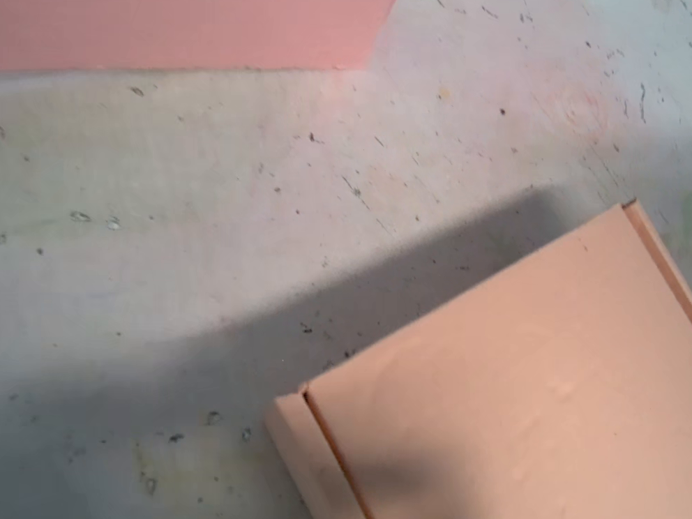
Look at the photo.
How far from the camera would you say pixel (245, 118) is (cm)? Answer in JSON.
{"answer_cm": 18.5}
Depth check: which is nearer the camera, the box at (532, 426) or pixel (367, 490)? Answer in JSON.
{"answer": "pixel (367, 490)"}
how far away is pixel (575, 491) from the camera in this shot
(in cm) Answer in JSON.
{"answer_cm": 12.4}
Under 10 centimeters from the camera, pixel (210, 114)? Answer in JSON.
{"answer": false}
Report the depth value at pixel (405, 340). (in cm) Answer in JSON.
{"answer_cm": 12.5}
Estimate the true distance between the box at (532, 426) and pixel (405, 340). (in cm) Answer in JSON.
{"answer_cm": 4.5}
